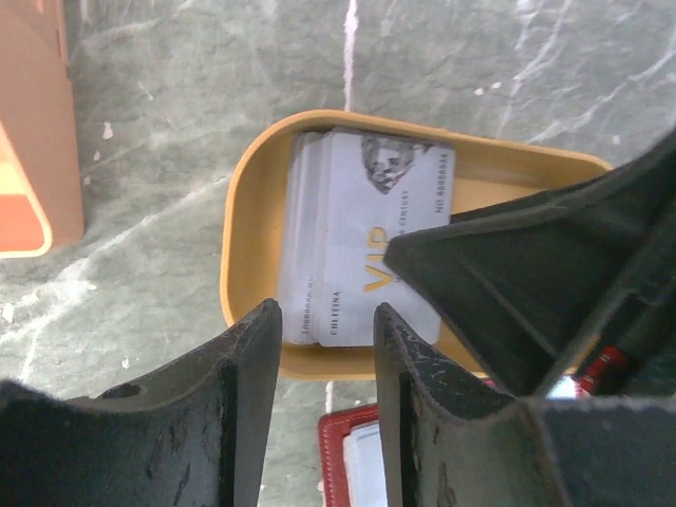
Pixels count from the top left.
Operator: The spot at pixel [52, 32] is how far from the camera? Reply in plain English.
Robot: The distance between the lens and the spot at pixel [52, 32] is 0.164 meters.
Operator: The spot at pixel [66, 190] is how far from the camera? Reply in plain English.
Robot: The distance between the lens and the spot at pixel [66, 190] is 0.165 meters.
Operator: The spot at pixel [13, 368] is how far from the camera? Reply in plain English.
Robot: The distance between the lens and the spot at pixel [13, 368] is 0.185 meters.
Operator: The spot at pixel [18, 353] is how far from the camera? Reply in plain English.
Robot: The distance between the lens and the spot at pixel [18, 353] is 0.185 meters.
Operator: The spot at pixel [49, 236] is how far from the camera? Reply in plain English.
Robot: The distance between the lens and the spot at pixel [49, 236] is 0.146 meters.
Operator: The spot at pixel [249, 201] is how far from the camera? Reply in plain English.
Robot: The distance between the lens and the spot at pixel [249, 201] is 0.174 meters.
